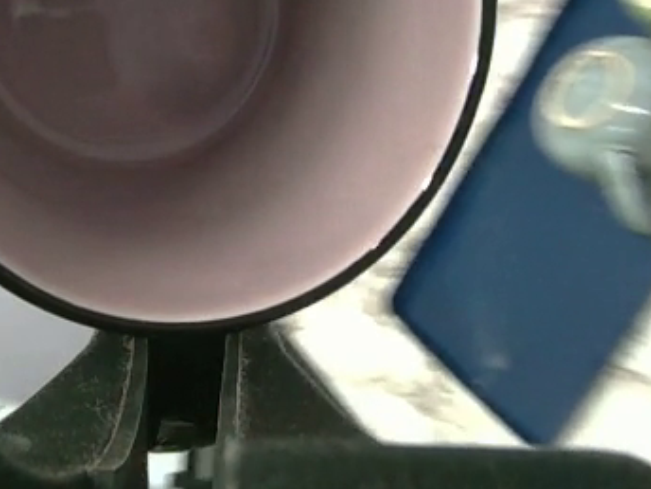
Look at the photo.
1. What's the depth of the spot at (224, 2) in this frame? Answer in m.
0.136
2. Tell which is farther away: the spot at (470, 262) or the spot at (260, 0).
spot at (470, 262)
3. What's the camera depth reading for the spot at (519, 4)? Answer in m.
0.692
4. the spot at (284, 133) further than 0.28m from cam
no
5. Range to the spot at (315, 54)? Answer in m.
0.132
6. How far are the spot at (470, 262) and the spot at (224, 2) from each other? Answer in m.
0.522
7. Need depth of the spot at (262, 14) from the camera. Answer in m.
0.138
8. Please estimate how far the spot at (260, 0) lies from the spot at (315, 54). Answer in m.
0.016
